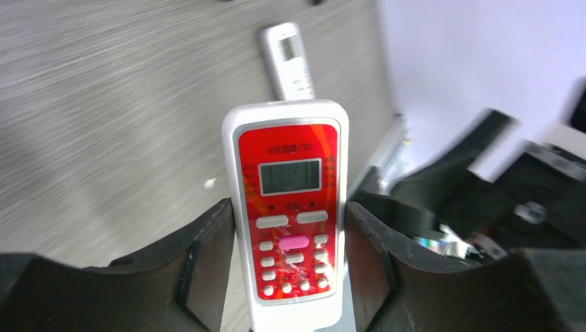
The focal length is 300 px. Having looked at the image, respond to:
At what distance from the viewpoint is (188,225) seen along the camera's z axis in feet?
0.337

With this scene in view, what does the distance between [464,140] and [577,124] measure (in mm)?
79

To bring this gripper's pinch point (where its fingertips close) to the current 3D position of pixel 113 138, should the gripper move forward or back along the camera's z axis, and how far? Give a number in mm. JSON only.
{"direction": "forward", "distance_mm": 80}

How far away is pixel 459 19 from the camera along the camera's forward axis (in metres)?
0.559

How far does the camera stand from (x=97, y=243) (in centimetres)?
22.6

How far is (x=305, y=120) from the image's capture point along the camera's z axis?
4.83 inches

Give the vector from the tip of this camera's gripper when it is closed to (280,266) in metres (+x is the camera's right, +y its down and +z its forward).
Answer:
(-0.003, 0.032, 0.001)

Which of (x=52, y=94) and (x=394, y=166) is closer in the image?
(x=52, y=94)

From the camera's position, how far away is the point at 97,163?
0.222m

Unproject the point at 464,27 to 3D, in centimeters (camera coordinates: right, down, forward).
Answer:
(32.6, -26.5, 56.1)

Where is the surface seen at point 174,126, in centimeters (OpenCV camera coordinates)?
(-10.7, -3.7, 26.9)

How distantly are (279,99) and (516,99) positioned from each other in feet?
1.675

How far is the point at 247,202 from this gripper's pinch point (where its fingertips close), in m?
0.024

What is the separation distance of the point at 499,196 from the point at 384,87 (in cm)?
45.5

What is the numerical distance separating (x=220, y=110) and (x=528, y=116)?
0.621m

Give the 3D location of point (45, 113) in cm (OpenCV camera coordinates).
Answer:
(-16.4, -3.5, 19.6)

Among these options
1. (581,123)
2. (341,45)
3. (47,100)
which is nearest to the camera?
(47,100)

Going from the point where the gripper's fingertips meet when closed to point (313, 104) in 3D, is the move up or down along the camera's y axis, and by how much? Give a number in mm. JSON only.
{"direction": "up", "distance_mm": 44}

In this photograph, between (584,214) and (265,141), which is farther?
(584,214)

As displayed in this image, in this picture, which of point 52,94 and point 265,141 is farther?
point 52,94

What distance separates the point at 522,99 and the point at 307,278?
647 mm

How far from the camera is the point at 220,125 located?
12.19 inches

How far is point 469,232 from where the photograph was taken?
24.0 cm

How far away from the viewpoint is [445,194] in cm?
24.9

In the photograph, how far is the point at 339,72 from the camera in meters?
0.492

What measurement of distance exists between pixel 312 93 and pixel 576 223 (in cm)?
32.0

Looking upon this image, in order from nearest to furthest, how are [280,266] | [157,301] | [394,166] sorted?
[157,301]
[280,266]
[394,166]
